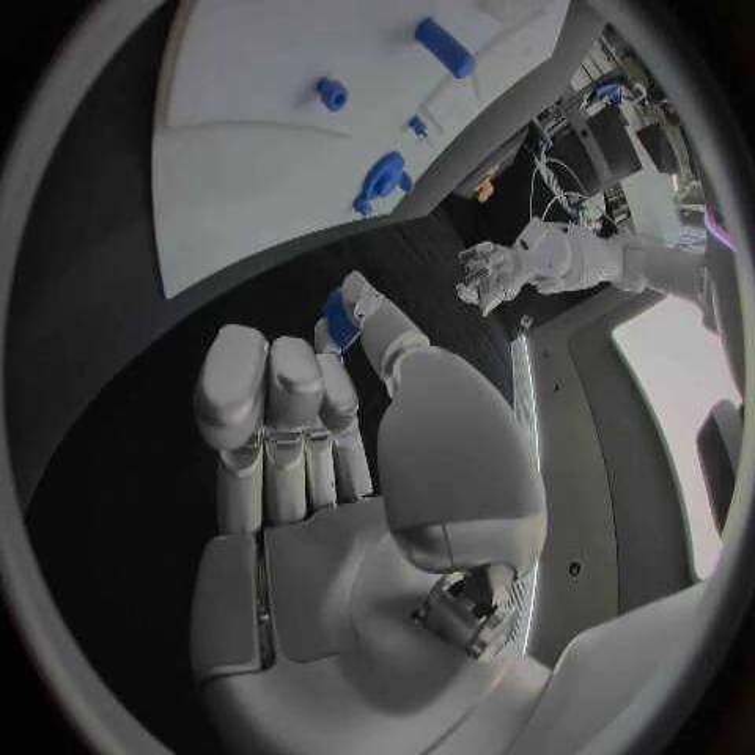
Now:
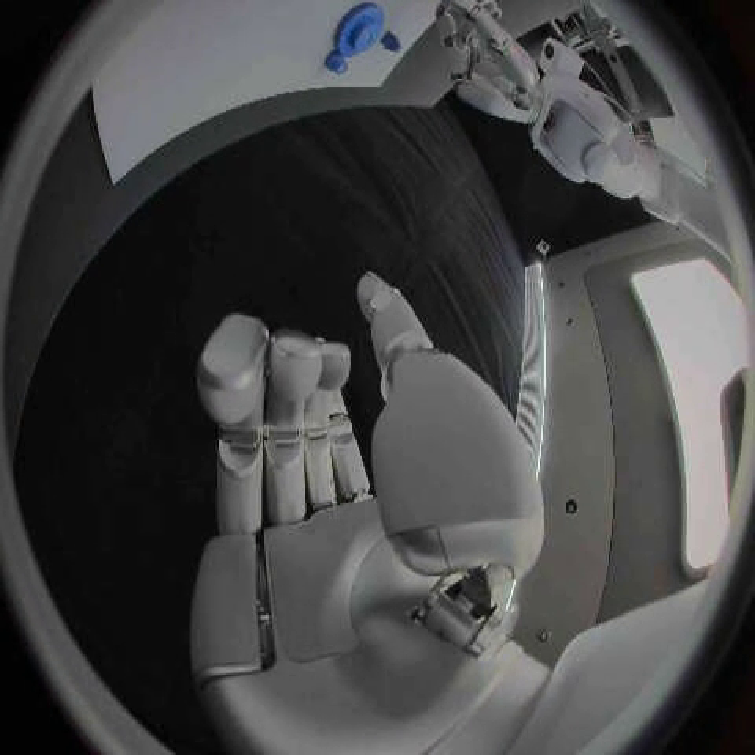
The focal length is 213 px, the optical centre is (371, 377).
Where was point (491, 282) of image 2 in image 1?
[479, 363]
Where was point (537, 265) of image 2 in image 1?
[521, 338]
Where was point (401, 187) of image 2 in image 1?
[396, 283]
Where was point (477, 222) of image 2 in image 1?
[464, 307]
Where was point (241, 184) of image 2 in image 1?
[255, 277]
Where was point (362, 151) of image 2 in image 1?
[362, 249]
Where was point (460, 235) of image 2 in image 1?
[449, 322]
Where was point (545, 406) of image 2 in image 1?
[537, 474]
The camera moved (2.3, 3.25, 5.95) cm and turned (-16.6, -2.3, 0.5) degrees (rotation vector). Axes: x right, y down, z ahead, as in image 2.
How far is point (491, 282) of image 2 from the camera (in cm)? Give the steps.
Same point in image 1: (479, 363)
Lens distortion: too large to triangulate
Depth by eye ≈ 133.0 cm
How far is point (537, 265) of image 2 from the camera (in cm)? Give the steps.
Same point in image 1: (521, 338)
Lens distortion: too large to triangulate
Depth by eye ≈ 201.8 cm
